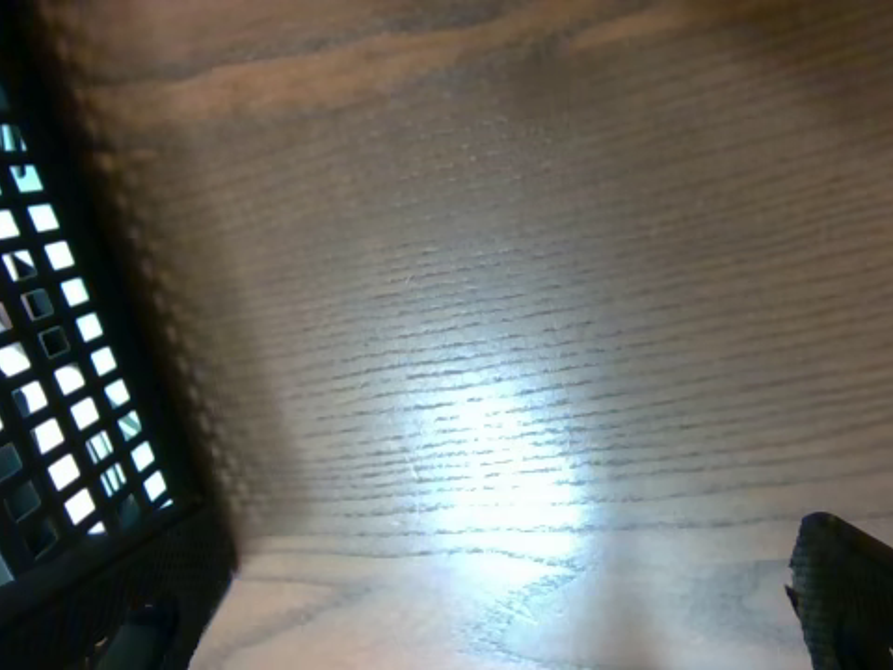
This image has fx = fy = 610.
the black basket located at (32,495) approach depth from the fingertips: 6.1 centimetres
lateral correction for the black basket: Left
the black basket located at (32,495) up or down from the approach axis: Down
